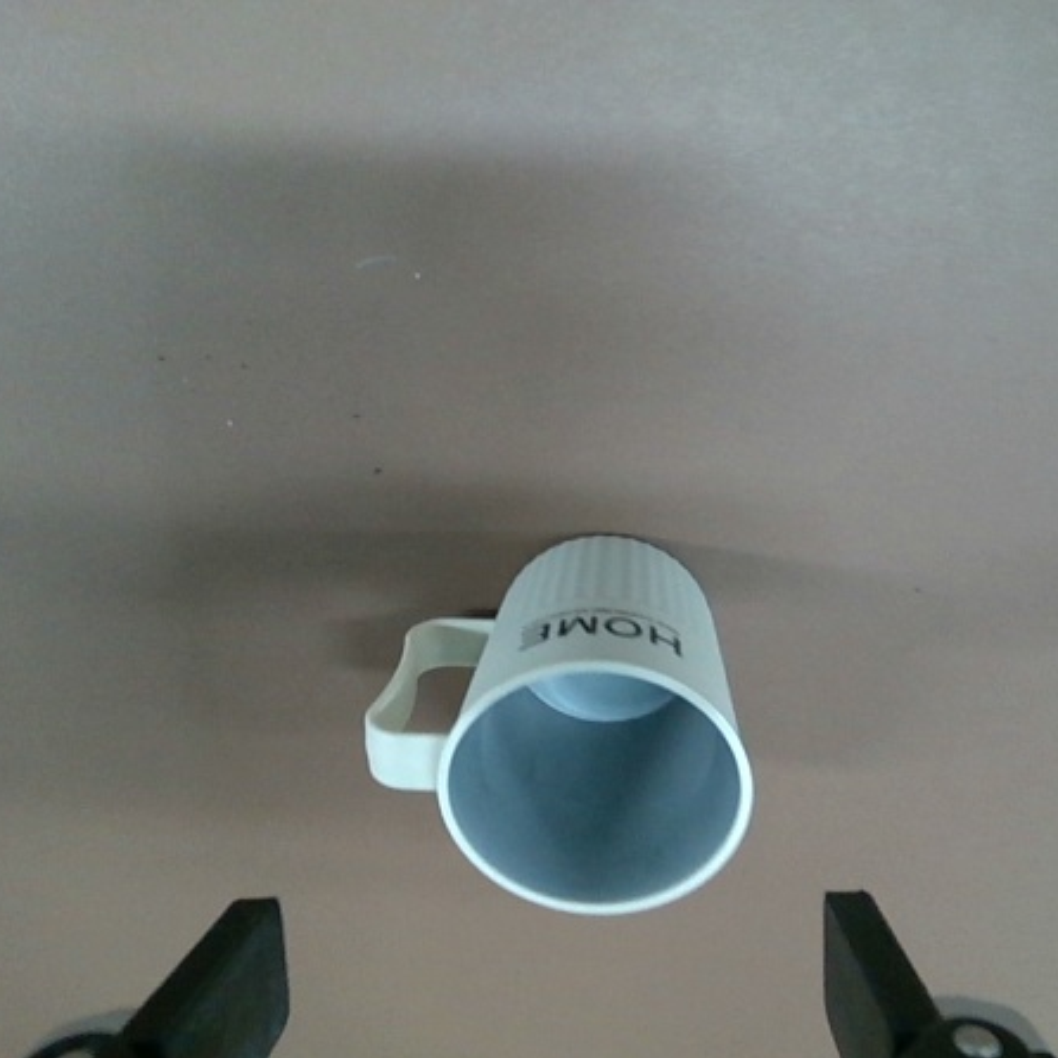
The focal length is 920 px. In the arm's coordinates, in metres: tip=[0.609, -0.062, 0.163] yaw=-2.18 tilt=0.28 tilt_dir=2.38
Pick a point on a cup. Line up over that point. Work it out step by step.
Cup: at (589, 772)
Going straight down, the gripper lands at: (602, 560)
Offset right in the image ≈ -0.004 m
Offset up in the image ≈ -0.066 m
Image right, in the arm's axes = (cos(yaw), sin(yaw)) = (cos(-2.18), sin(-2.18)) = (-0.572, -0.820)
Image up, in the arm's axes = (-sin(yaw), cos(yaw)) = (0.820, -0.572)
Move = offset right × image right + offset up × image up = -0.004 × (-0.572, -0.820) + (-0.066) × (0.820, -0.572) = (-0.052, 0.041) m
Goal = tip + move = (0.609, -0.062) + (-0.052, 0.041) = (0.557, -0.021) m
Distance to move = √((-0.052)² + 0.041²) = 0.066 m
Lined up already (within 0.02 m)? 0.066 ≥ 0.02, so no
